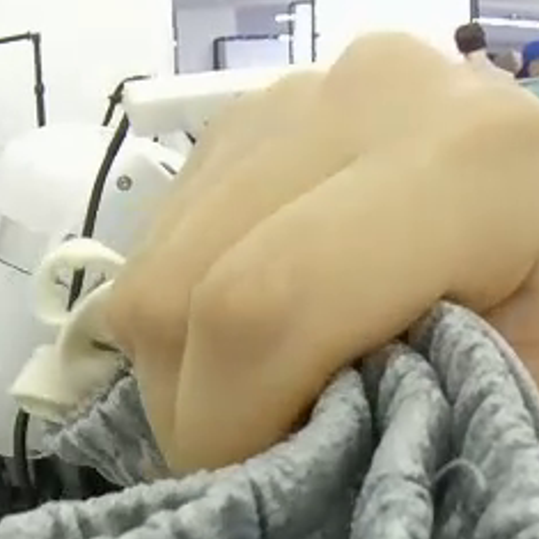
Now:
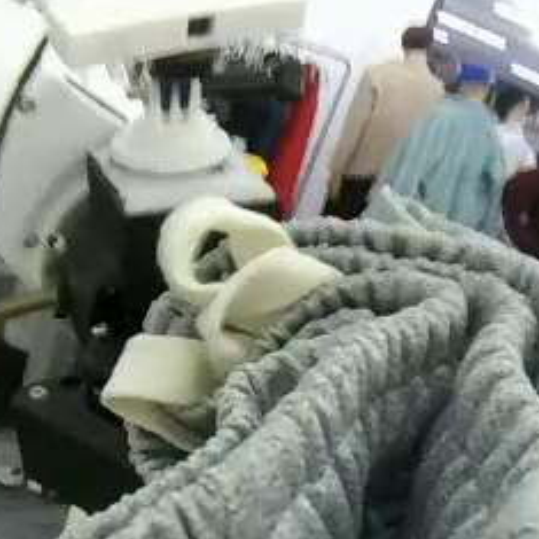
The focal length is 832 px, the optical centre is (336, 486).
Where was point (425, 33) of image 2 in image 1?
[474, 30]
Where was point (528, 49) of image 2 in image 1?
out of view
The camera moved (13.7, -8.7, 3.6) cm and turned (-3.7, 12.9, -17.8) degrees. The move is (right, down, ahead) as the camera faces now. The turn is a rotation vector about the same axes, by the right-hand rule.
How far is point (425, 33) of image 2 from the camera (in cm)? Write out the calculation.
In image 1: (474, 30)
Lens distortion: too large to triangulate
Estimated depth ≈ 372.3 cm
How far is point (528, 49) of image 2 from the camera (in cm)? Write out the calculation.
In image 1: out of view, so can't triangulate
Estimated depth ≈ 504.4 cm
